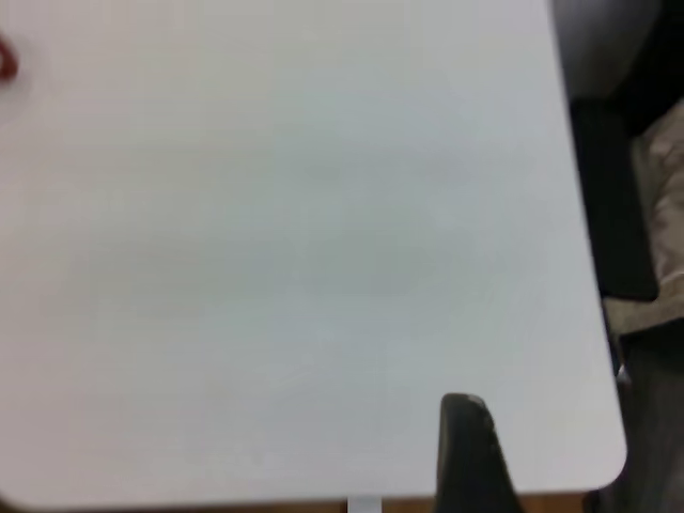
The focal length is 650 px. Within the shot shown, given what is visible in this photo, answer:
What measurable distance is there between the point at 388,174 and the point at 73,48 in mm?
285

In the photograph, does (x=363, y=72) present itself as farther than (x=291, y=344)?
Yes

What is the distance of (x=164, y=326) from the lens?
0.46 meters

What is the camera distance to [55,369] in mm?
448

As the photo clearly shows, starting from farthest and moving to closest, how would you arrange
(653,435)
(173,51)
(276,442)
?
(653,435), (173,51), (276,442)

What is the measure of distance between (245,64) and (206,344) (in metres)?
0.24

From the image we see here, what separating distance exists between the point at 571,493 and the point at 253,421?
21.9cm

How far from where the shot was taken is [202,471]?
427 millimetres

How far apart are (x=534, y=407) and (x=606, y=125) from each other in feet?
1.39

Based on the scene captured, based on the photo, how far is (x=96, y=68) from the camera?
544mm

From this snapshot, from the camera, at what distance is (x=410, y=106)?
54.8cm

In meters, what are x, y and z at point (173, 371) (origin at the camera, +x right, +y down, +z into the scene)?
(-0.112, 0.076, 0.452)

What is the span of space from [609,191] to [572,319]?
0.932 ft

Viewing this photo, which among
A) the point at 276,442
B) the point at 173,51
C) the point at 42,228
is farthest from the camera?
the point at 173,51

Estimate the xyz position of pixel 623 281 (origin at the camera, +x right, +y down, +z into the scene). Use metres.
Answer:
(0.292, 0.020, 0.666)

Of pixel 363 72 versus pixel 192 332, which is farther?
pixel 363 72

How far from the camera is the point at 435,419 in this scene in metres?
0.45

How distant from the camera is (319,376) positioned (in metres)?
0.46

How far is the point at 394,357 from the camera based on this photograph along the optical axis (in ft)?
1.52

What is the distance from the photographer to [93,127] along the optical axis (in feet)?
1.72

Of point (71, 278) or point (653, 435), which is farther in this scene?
point (653, 435)

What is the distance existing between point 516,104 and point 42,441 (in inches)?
17.53

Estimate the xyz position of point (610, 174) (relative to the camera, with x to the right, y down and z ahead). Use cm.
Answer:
(30.1, -9.6, 72.0)
